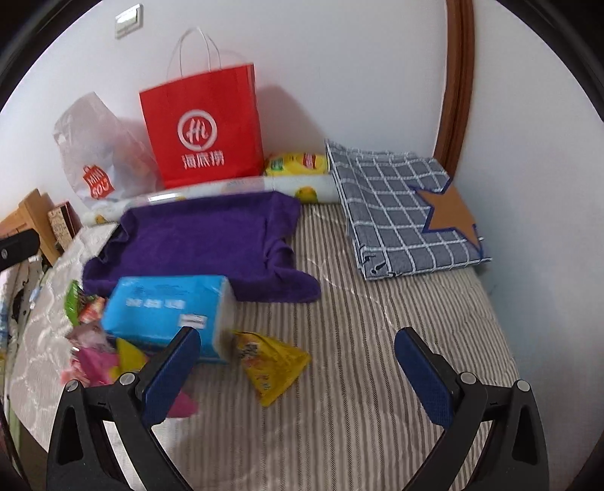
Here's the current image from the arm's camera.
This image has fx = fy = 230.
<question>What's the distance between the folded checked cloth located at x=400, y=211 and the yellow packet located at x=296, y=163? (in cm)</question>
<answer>24.5 centimetres.</answer>
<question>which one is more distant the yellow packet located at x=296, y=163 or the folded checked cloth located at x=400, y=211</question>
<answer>The yellow packet.</answer>
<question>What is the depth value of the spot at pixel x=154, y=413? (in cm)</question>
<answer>5.7 centimetres.</answer>
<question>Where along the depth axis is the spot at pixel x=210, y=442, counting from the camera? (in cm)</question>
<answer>16.5 centimetres.</answer>
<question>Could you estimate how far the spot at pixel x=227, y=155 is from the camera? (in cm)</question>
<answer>40.4 centimetres.</answer>
